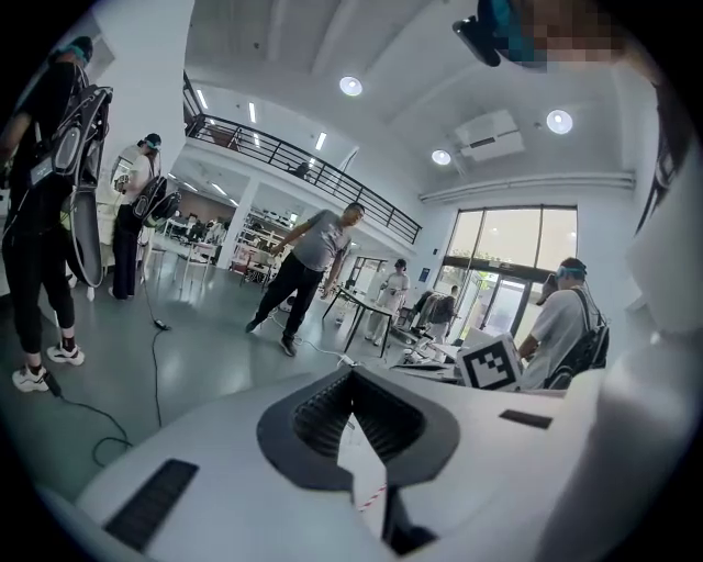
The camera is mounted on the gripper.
Question: If you measured straight from point 337,148 to point 241,382 with a ruler, what would you get, in m?
Answer: 7.9 meters

Question: If you measured straight from point 356,186 to point 342,201 with a ruler, what would you get, in m?
Answer: 1.2 meters

Question: If you measured straight from point 304,271 to point 220,350 with a ruler, what would you get, in m?
Answer: 1.1 meters

